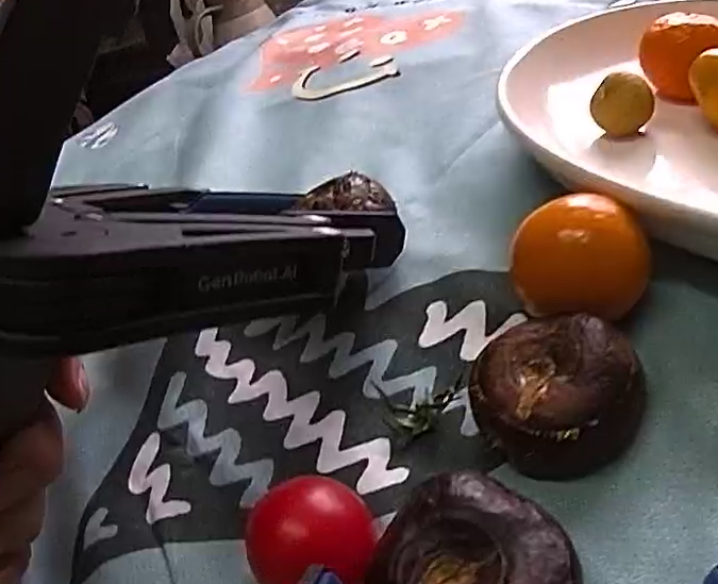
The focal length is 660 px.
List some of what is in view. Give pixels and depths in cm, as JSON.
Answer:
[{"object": "chestnut", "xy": [351, 195], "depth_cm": 22.4}, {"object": "red tomato", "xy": [311, 533], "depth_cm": 13.3}]

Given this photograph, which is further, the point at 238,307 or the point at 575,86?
the point at 575,86

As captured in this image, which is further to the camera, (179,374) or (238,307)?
(179,374)

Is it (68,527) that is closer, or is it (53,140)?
(53,140)

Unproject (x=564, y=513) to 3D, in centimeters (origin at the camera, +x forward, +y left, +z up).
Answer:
(13.8, -4.6, -5.0)

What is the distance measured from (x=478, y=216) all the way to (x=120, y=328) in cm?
15.4

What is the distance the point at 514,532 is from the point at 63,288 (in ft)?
0.322

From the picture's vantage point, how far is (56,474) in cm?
15.5

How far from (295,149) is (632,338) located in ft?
0.721

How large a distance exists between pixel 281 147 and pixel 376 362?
182 mm

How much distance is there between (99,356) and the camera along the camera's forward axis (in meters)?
0.252

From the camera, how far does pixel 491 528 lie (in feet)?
0.386

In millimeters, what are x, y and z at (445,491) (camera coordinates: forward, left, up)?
(126, -17, -40)

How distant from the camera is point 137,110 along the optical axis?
0.493 m

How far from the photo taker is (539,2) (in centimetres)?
41.5

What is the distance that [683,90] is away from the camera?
0.258 meters

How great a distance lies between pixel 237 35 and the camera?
1045 millimetres

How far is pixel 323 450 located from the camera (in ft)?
0.585
